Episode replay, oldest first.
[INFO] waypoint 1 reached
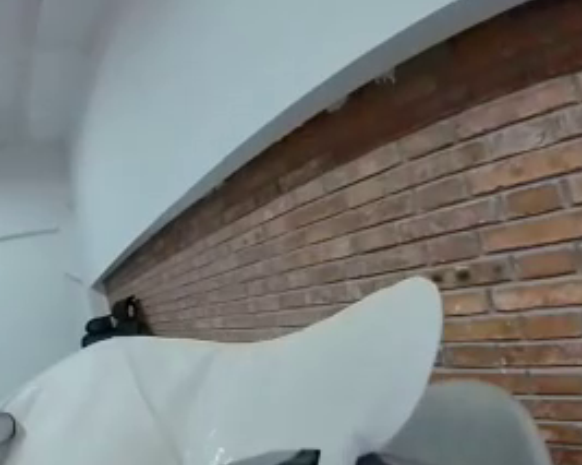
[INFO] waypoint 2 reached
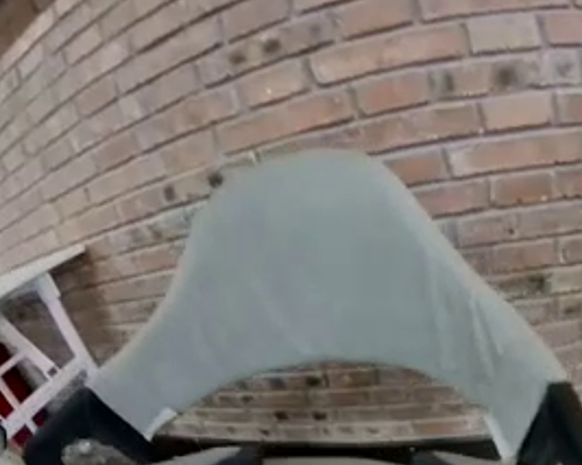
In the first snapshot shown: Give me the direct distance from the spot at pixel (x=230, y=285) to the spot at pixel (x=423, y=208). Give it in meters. Around 0.86m.
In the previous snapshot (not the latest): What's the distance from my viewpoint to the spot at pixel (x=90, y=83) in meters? Around 2.30m.
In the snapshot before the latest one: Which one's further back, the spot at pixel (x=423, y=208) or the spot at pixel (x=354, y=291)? The spot at pixel (x=354, y=291).
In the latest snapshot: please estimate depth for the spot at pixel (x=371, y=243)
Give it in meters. Around 0.35m.
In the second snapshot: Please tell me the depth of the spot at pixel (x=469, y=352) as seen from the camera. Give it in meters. Around 0.27m.
